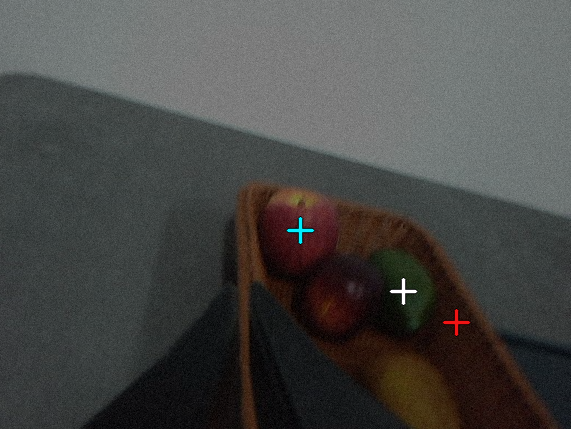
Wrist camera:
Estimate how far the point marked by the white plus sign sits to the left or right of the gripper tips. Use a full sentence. The horizontal offset in the image from the tool tip to the point marked by the white plus sign is 12.5 cm to the right.
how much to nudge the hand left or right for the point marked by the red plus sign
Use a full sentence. The left/right gap between the gripper fingers and the point marked by the red plus sign measures 16.5 cm to the right.
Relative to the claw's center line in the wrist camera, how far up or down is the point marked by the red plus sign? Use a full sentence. To bring the jaws onto the point marked by the red plus sign vertically in the wrist view, the gripper should travel 17.2 cm down.
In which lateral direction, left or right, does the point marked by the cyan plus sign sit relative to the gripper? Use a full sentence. From the hand's current position, the point marked by the cyan plus sign is to the right.
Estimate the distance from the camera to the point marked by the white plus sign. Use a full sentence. The camera is separated from the point marked by the white plus sign by 39.6 cm.
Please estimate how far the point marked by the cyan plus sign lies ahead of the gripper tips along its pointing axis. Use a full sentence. The approach-axis offset between the TCP and the point marked by the cyan plus sign is 26.7 cm.
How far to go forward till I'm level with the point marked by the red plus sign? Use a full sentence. The point marked by the red plus sign lies ahead of the gripper tips, along the gripper axis, by 22.4 cm.
